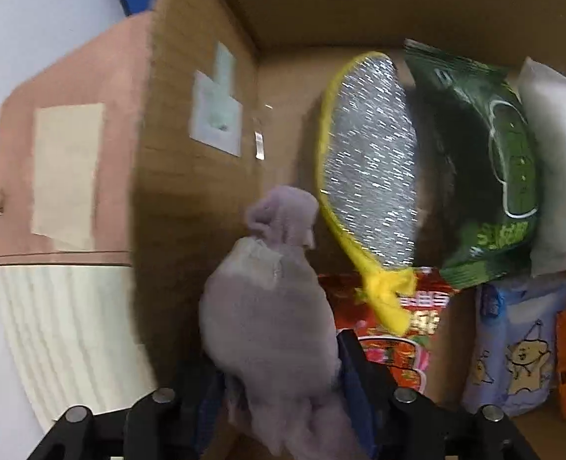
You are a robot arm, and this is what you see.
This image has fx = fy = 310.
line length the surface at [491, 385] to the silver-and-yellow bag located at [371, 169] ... 141mm
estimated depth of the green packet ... 107mm
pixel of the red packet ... [411, 352]
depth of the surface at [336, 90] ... 125mm
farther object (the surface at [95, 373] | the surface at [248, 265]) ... The surface at [95, 373]
